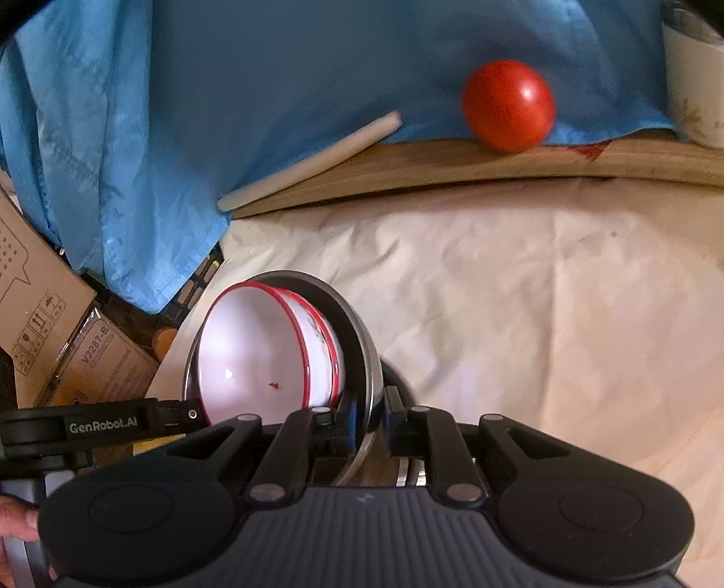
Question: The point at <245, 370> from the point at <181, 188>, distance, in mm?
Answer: Approximately 294 mm

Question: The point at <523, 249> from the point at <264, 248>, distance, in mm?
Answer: Approximately 310 mm

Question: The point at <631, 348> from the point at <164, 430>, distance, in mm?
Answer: Approximately 285 mm

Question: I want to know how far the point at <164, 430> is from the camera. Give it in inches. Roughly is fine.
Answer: Approximately 6 in

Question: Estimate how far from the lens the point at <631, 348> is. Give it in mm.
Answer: Approximately 172 mm

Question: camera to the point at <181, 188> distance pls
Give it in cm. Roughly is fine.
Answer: Approximately 34 cm

